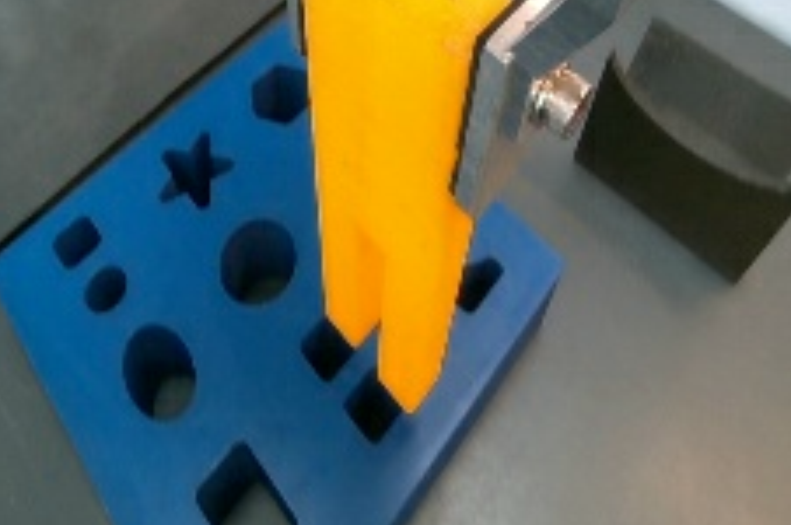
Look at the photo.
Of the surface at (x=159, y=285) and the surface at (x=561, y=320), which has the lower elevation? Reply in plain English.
It's the surface at (x=561, y=320).
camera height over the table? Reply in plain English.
It's 30.0 centimetres up.
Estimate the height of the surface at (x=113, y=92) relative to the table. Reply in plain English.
It's 2.3 centimetres up.
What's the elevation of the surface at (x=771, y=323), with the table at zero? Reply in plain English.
It's 0.0 centimetres up.
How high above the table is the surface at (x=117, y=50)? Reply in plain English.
It's 3.7 centimetres up.
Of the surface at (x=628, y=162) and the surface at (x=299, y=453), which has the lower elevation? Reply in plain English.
The surface at (x=628, y=162) is lower.
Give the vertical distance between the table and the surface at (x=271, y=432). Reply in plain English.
It's 4.9 centimetres up.
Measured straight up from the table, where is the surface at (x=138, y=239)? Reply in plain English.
Its height is 4.9 centimetres.
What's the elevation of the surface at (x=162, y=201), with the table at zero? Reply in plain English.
It's 4.6 centimetres up.
